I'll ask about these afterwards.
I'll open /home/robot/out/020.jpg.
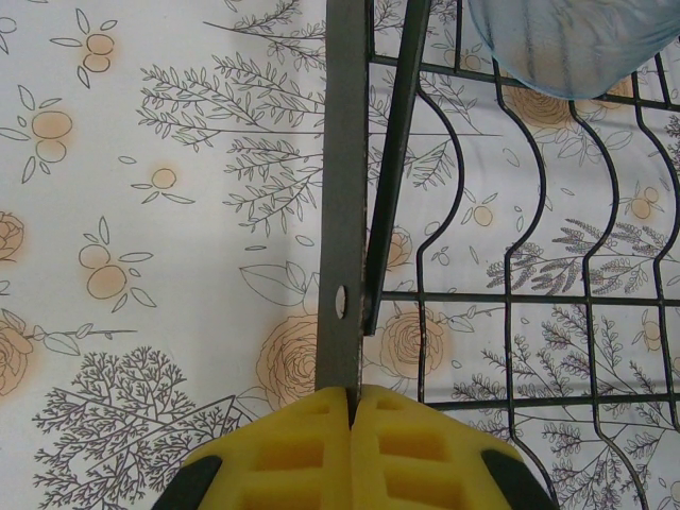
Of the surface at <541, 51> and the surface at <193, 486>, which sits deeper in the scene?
the surface at <541, 51>
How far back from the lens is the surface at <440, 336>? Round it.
about 7 in
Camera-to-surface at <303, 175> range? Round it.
about 7 in
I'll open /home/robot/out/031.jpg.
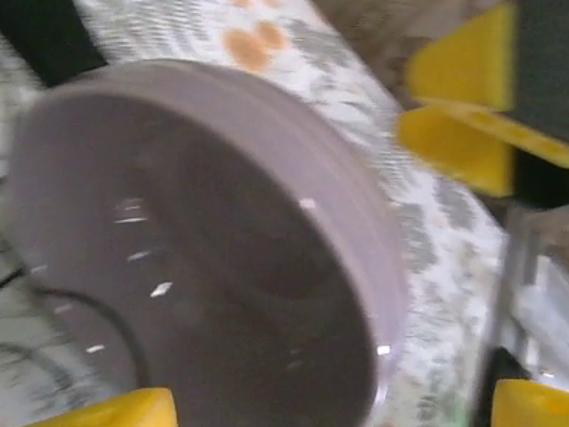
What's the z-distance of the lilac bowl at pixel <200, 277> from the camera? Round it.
about 10 in
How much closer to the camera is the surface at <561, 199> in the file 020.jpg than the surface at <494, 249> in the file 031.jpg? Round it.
14 in
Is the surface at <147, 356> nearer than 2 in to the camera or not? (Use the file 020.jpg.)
no
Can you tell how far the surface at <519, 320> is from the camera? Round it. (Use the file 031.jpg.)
about 20 in
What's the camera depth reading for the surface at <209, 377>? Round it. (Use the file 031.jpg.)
about 9 in
